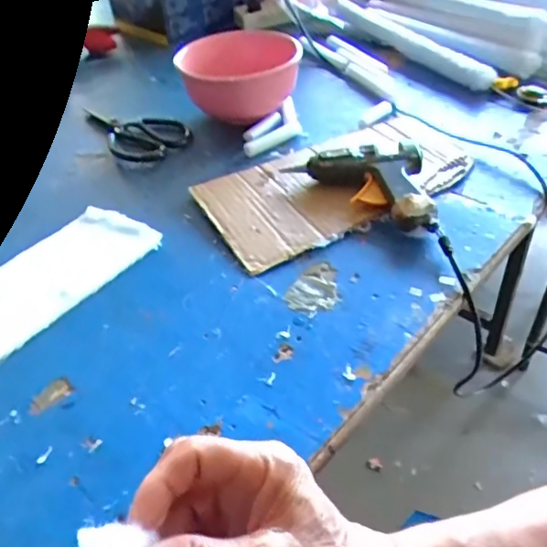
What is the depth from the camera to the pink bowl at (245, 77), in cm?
65.6
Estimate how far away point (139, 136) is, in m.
0.664
